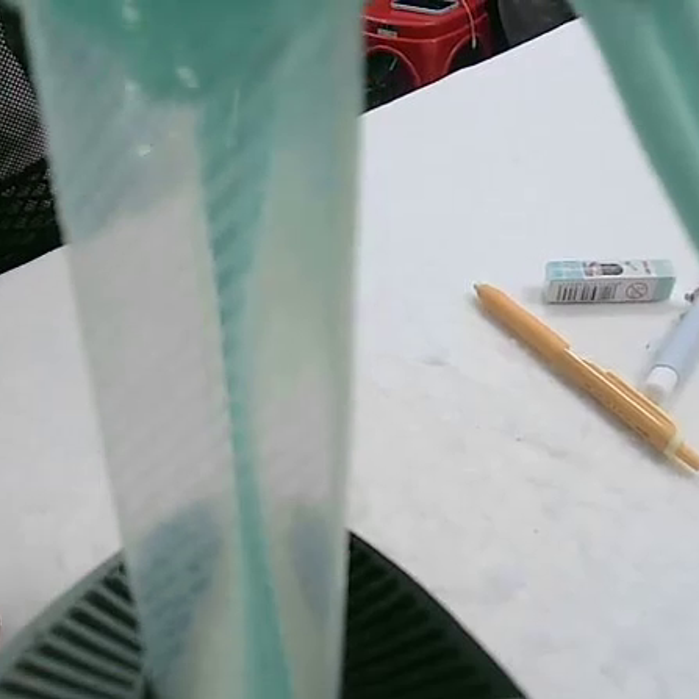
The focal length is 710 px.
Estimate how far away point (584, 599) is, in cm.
22.5
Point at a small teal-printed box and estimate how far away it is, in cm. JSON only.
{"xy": [609, 282], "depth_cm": 30.1}
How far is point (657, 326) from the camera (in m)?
0.295
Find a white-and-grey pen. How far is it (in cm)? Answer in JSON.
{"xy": [682, 349], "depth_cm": 28.1}
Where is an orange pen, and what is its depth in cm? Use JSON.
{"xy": [590, 377], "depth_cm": 27.5}
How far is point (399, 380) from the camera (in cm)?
29.0
